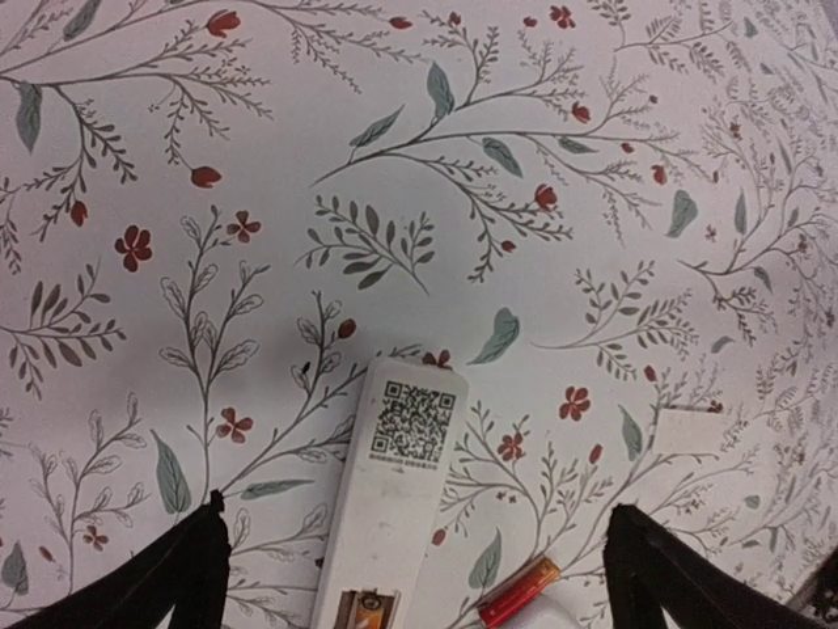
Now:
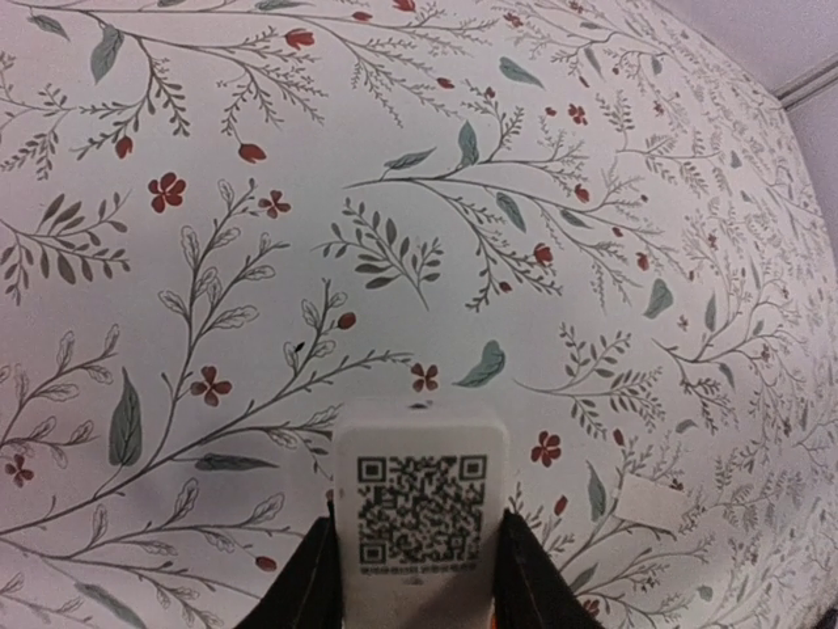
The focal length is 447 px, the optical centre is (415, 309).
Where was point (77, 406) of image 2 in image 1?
[124, 473]
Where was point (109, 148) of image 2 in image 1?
[65, 219]
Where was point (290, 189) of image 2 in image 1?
[255, 205]
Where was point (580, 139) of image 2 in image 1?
[570, 47]
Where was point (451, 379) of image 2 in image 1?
[465, 359]
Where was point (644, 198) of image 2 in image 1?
[653, 99]
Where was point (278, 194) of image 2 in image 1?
[244, 214]
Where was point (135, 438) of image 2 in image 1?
[182, 487]
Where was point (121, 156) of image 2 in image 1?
[79, 224]
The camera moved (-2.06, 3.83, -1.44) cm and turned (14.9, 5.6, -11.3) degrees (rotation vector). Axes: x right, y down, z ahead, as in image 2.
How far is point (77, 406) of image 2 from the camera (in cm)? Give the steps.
Match in image 1: (124, 473)
Lens distortion: too large to triangulate
Depth ≈ 12.8 cm
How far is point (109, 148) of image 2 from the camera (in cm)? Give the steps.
Match in image 1: (65, 219)
Lens distortion: too large to triangulate
Depth ≈ 14.9 cm
